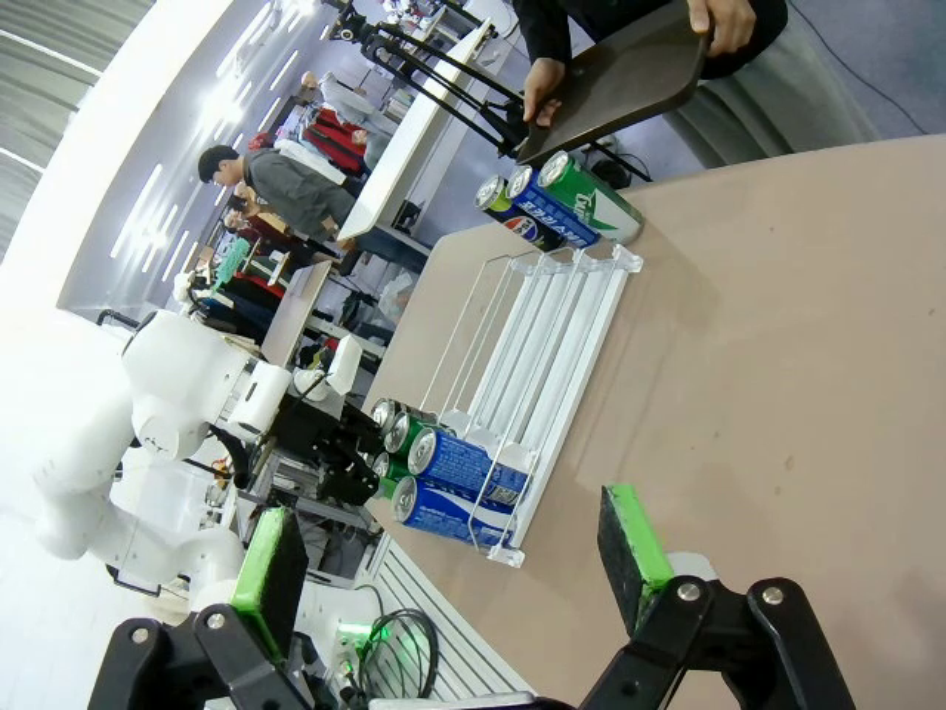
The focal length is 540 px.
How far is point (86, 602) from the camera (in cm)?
215.6
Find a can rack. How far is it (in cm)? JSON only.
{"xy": [540, 332], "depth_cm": 70.5}
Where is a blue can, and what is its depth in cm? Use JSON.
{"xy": [523, 191], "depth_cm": 63.8}
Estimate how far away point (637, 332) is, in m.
0.558
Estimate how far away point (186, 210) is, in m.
4.016
